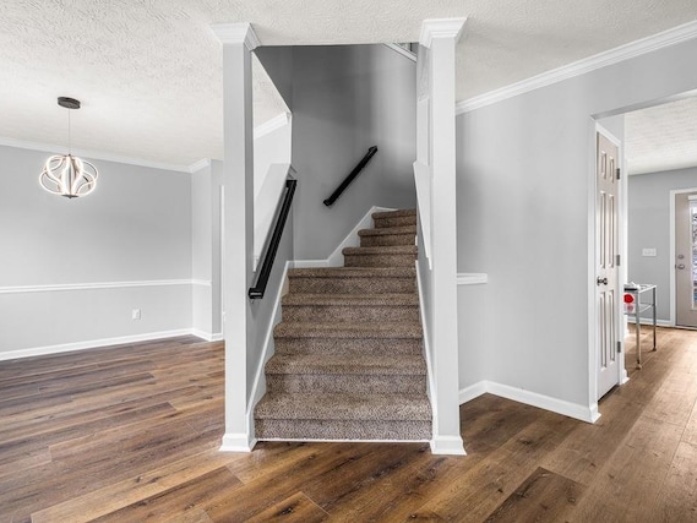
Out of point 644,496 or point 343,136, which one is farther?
point 343,136

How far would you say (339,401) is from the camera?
7.28 feet

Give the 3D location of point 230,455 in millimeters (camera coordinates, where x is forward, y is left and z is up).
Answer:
(2040, 646, -1067)

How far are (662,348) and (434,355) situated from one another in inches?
150

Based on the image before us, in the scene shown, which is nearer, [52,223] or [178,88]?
[178,88]

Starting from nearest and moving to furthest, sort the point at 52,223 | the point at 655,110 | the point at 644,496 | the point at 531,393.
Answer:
the point at 644,496
the point at 531,393
the point at 655,110
the point at 52,223

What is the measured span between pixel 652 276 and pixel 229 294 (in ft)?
21.3

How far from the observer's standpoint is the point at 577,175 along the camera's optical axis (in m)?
2.46

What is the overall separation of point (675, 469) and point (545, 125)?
2207mm

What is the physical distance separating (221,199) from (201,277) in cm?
115

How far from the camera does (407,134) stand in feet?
14.7

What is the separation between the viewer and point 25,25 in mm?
2071

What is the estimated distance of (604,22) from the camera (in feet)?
6.47

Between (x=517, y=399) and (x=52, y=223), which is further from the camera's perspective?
(x=52, y=223)

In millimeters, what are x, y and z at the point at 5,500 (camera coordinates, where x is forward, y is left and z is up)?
(1724, 1564, -1091)

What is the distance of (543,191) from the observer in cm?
263

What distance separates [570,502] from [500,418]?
0.84 metres

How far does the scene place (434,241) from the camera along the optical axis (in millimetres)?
2067

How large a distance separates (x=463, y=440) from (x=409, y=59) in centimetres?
433

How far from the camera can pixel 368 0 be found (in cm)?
182

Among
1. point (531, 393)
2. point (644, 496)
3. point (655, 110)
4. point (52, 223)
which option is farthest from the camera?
point (52, 223)

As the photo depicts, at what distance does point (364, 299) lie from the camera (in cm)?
278

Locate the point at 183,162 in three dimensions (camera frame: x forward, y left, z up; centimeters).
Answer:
(508, 225, 135)
